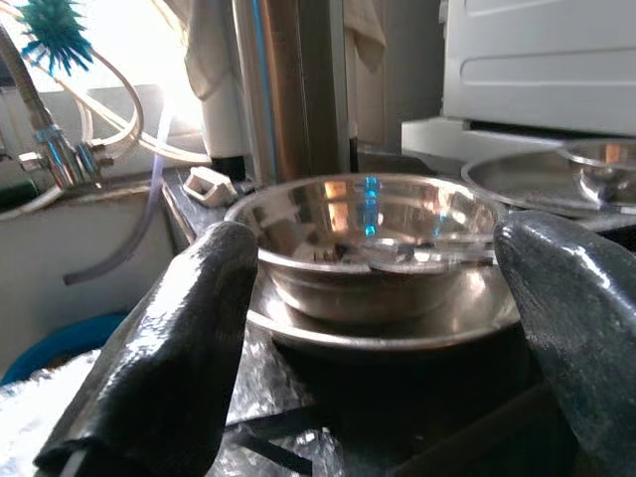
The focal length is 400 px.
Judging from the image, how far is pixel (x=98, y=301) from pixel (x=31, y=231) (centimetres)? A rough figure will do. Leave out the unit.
12
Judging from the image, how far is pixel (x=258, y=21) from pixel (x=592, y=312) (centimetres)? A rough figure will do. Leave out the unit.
37
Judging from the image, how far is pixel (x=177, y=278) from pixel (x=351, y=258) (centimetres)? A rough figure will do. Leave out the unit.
17
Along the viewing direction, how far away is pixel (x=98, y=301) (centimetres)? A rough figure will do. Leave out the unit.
54
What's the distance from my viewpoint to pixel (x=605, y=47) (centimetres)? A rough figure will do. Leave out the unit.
39
